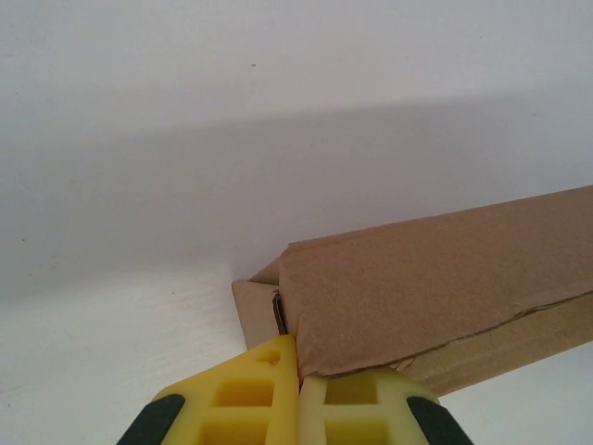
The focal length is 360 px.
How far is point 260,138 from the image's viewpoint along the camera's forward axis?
19.7 centimetres

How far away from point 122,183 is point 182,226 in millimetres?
35

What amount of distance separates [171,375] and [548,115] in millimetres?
294

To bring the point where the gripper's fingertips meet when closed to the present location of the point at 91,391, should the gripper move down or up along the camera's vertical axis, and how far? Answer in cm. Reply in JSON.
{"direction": "down", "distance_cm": 4.3}

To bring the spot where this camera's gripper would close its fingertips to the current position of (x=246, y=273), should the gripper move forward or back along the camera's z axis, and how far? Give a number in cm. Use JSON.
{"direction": "forward", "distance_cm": 9.5}

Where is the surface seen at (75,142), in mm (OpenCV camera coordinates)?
(-105, -38, 173)

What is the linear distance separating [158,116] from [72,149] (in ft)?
0.143

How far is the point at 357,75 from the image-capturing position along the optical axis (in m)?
0.217

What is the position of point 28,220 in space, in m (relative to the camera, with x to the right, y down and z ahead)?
(-0.121, -0.001, 0.165)

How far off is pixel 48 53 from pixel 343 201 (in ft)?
0.544

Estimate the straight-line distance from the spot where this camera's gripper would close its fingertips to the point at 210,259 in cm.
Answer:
10.2

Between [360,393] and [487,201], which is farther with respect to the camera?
[487,201]

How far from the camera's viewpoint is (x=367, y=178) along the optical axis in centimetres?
21.2

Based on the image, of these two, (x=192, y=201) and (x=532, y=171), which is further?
(x=532, y=171)

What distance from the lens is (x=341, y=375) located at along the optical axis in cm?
7.2

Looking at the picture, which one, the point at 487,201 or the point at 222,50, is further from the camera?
the point at 487,201

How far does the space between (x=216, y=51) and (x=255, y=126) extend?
0.150 feet

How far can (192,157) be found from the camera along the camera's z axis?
187 millimetres

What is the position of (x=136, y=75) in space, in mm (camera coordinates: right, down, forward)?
(-80, -75, 184)

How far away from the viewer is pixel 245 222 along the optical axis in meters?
0.191

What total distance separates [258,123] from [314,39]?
63mm

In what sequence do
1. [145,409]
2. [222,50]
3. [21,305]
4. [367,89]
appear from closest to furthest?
[145,409] < [21,305] < [222,50] < [367,89]

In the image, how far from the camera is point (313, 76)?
0.209 m

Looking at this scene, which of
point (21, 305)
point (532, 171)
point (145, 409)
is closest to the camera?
point (145, 409)

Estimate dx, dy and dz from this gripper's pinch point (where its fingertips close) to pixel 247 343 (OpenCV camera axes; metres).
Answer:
(-0.024, 0.025, 0.085)

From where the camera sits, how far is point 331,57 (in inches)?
8.41

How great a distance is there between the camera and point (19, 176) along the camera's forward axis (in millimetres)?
166
